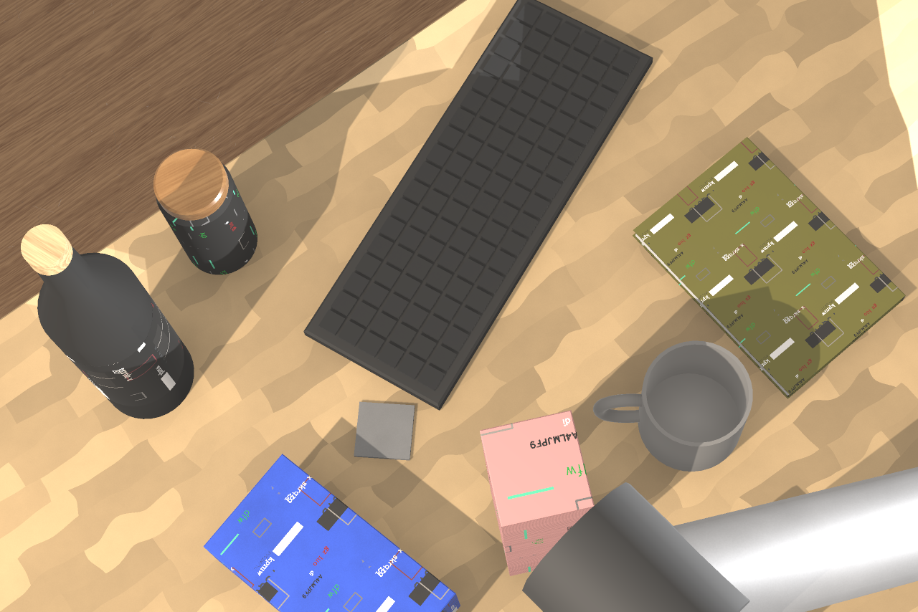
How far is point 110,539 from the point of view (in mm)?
1360

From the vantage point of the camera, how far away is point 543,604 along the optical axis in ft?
2.441

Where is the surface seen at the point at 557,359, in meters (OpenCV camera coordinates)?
(0.081, 0.044, 1.387)

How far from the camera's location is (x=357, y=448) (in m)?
1.369

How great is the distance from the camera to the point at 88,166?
7.349ft

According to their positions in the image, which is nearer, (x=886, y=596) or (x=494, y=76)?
(x=886, y=596)

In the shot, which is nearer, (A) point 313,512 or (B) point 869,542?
(B) point 869,542

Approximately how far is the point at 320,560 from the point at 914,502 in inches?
23.50

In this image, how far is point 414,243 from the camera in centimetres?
140.8

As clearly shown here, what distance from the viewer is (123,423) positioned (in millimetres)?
1390

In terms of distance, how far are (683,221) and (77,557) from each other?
563 mm

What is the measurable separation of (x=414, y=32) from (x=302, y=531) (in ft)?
3.689

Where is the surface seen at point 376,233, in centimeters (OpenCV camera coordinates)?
(-6.9, -6.0, 141.6)

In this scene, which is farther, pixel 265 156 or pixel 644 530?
pixel 265 156

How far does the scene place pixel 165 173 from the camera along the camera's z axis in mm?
1311

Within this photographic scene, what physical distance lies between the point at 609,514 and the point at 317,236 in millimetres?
741

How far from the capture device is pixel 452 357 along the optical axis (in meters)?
1.375

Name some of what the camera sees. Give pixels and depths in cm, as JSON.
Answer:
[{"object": "keyboard", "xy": [478, 201], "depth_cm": 141.7}, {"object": "mug", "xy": [688, 405], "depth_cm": 136.4}]
